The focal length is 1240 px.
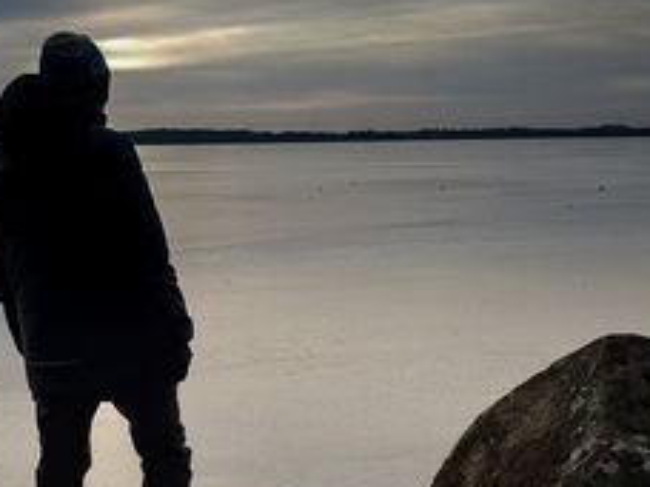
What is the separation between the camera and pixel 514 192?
71884mm

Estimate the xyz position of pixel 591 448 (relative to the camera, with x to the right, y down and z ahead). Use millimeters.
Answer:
(932, 726, 4483)

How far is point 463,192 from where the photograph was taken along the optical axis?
7332cm

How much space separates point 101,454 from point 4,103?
6.17 meters

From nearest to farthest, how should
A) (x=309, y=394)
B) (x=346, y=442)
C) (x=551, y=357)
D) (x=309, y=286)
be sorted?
(x=346, y=442) → (x=309, y=394) → (x=551, y=357) → (x=309, y=286)

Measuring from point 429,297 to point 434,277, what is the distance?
155 inches

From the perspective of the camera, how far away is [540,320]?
19896mm

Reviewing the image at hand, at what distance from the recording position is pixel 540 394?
523cm

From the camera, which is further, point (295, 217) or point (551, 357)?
point (295, 217)

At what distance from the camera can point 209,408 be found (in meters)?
12.7

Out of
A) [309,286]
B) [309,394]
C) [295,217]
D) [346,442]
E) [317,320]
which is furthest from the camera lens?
[295,217]

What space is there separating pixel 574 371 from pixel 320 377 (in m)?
9.46

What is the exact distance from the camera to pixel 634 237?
38.3 m

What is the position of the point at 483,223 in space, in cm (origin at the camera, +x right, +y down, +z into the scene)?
(563, -70, 4566)

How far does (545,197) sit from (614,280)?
128ft

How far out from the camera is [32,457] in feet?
34.9

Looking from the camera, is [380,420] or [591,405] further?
[380,420]

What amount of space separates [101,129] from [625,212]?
160 ft

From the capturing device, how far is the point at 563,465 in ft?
14.9

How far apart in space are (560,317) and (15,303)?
1621cm

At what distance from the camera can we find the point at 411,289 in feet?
79.9

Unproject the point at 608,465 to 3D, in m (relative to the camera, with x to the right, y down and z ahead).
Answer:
(0.96, 0.76, 4.36)

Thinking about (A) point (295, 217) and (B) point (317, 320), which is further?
(A) point (295, 217)
